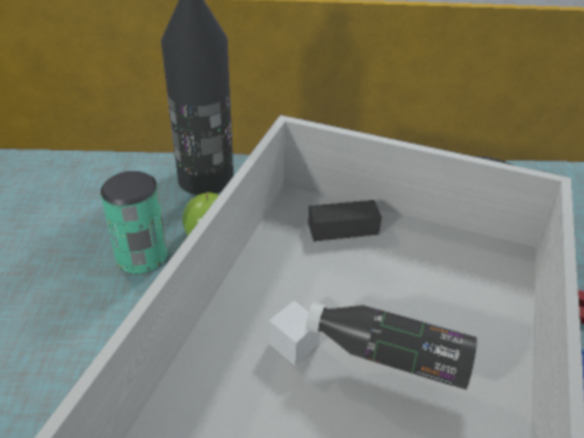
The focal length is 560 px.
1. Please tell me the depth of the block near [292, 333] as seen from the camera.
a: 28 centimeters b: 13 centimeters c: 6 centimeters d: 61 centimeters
d
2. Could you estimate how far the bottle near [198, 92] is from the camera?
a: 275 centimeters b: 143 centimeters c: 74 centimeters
c
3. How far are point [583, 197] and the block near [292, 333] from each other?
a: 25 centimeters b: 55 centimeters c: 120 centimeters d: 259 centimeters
b
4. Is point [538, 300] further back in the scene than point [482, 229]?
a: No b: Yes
a
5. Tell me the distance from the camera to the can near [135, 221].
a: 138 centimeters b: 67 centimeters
b
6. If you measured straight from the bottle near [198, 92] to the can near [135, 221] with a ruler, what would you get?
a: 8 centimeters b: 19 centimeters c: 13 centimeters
b
